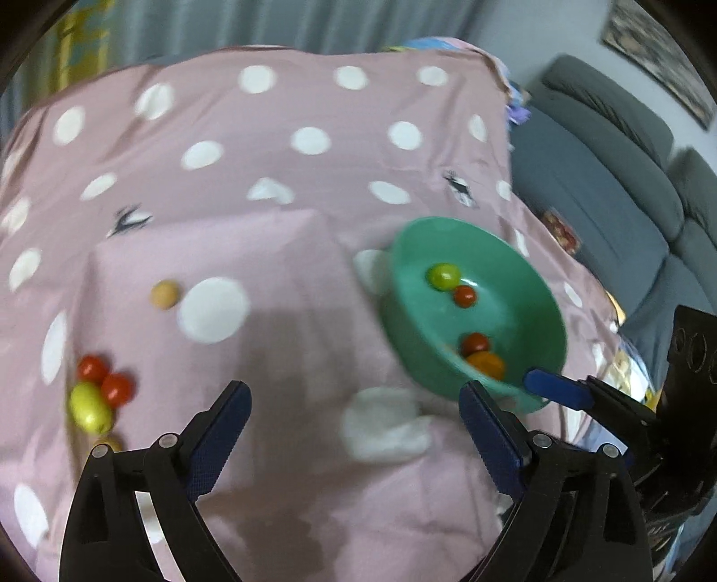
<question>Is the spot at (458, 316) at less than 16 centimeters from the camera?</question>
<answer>No</answer>
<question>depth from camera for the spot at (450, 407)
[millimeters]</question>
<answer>214 millimeters</answer>
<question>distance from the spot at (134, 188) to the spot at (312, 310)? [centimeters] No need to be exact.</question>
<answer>36 centimeters</answer>
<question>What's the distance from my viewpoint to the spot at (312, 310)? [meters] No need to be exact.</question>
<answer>0.25 meters</answer>
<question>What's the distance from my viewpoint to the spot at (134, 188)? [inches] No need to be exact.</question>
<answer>12 inches</answer>
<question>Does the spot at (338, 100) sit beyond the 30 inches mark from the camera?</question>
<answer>No</answer>
